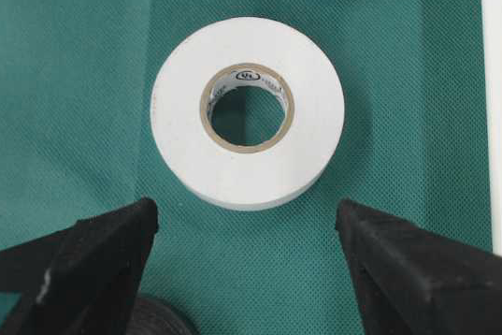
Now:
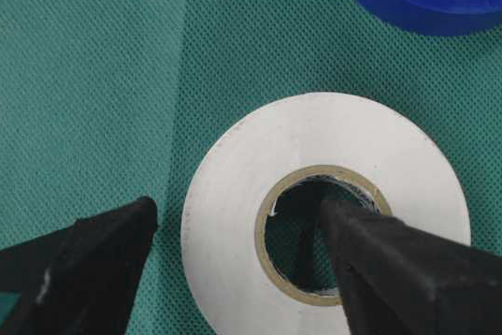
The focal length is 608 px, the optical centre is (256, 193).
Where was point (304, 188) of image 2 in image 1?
[237, 90]
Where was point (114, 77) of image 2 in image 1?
[105, 23]
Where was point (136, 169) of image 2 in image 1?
[120, 83]
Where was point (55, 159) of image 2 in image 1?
[65, 79]
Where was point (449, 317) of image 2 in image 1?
on the gripper
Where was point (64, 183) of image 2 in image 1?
[71, 95]
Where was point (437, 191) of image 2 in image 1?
[322, 75]
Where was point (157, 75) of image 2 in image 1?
[134, 20]
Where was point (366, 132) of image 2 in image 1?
[273, 39]
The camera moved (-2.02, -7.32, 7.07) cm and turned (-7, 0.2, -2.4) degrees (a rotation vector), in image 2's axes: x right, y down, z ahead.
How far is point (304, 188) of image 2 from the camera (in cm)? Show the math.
In image 1: (237, 90)
Lens distortion: small
Corrected for the turn = (237, 90) rotated by (7, -0.2, 2.4) degrees = (240, 11)
Parallax in y = 11 − 188 = -177 px
Pixels from centre = 11 − 193 = -182 px
Depth = (focal length × move down − pixels from centre × move ahead) / parallax = (608 × (-7.32) − (-182) × 7.07) / (-177) = (-4450.56 − (-1286.74)) / (-177) = -3163.82 / (-177) = 17.9 cm
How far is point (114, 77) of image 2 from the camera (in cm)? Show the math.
In image 1: (105, 23)
Lens distortion: small
Corrected for the turn = (105, 23) rotated by (7, -0.2, 2.4) degrees = (105, -67)
Parallax in y = -67 − 77 = -144 px
Pixels from centre = -67 − 193 = -260 px
Depth = (focal length × move down − pixels from centre × move ahead) / parallax = (608 × (-7.32) − (-260) × 7.07) / (-144) = (-4450.56 − (-1838.2)) / (-144) = -2612.36 / (-144) = 18.1 cm
